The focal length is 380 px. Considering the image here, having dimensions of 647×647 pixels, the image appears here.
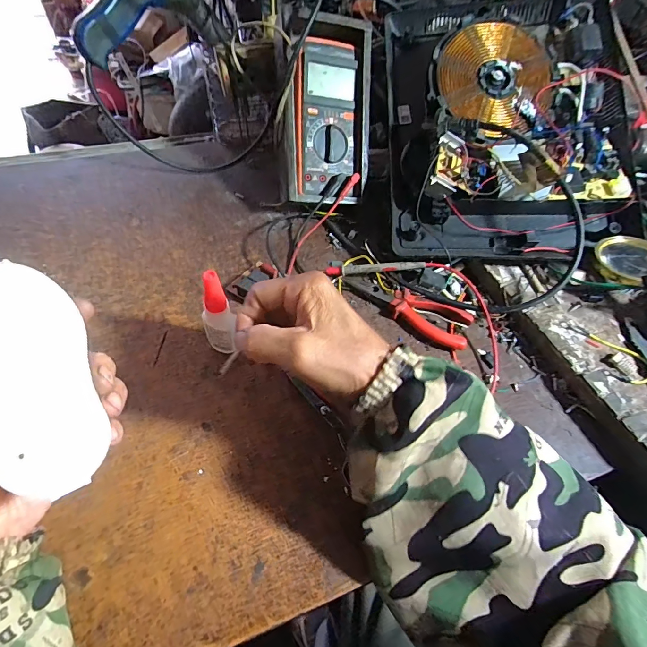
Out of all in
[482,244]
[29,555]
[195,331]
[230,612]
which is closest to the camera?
[29,555]

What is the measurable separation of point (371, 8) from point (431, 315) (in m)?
0.530

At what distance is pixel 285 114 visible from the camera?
1.443 ft

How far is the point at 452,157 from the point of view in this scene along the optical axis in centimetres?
42.6

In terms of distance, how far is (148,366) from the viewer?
360mm

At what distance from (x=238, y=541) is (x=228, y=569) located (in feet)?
0.060

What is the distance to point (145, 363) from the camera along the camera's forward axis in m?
0.361

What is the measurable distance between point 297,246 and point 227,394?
203 millimetres

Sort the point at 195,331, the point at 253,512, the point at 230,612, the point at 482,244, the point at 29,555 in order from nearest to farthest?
the point at 29,555, the point at 230,612, the point at 253,512, the point at 195,331, the point at 482,244

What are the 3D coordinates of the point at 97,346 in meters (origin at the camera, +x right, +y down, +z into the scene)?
(-0.219, 0.022, 0.366)

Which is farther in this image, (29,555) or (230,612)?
(230,612)

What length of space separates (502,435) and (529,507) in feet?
0.164

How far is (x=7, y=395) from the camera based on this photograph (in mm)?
186

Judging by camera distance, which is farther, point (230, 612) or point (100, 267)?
point (100, 267)

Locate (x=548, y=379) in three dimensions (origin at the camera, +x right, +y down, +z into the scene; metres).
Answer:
(0.237, 0.060, 0.400)

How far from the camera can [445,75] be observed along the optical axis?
466mm

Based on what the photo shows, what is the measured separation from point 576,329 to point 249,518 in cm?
37.7

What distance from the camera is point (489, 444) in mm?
247

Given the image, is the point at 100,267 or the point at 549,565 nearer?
the point at 549,565

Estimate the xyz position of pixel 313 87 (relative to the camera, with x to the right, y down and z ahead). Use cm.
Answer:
(-1.2, -28.3, 45.3)

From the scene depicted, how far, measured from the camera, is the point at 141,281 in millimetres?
417

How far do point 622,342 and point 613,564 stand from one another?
24.5cm

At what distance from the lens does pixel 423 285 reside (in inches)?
17.34
